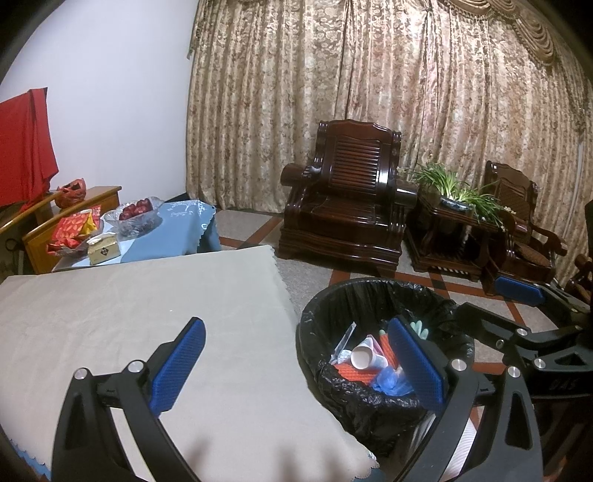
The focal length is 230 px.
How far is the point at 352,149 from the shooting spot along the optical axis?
169.5cm

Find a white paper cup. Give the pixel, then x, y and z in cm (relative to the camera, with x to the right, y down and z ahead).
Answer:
(361, 357), at (12.7, 20.7, 40.0)

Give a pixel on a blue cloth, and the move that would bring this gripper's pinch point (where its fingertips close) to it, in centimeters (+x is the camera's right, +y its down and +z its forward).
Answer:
[178, 237], offset (-41.4, -8.7, 58.6)

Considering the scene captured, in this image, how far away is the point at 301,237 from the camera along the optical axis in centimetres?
146.0

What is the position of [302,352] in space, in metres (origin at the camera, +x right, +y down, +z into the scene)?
(0.008, 0.156, 0.333)

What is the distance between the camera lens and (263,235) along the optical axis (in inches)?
73.77

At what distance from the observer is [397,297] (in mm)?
499

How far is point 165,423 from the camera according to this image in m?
0.215

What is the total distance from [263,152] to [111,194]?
147.8 cm

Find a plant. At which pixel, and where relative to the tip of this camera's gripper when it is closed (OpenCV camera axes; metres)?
(456, 196), offset (1.150, -0.437, 1.183)

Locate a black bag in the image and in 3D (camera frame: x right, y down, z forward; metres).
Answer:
[334,296], at (0.078, 0.094, 0.473)

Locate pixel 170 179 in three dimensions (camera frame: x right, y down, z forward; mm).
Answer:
(-1407, -808, 2153)

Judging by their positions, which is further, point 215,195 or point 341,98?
point 215,195

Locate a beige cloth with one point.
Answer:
(130, 315)

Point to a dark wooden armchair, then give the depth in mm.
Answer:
(345, 200), 1720 mm

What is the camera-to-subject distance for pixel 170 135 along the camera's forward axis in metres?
1.935

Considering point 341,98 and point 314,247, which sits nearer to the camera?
point 314,247

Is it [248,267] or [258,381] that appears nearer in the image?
[258,381]

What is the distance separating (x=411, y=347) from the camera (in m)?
0.083

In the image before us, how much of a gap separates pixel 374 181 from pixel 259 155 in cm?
115.1

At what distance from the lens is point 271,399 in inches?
11.10

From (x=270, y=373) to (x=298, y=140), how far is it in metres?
2.064

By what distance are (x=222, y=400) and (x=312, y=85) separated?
221.1 cm
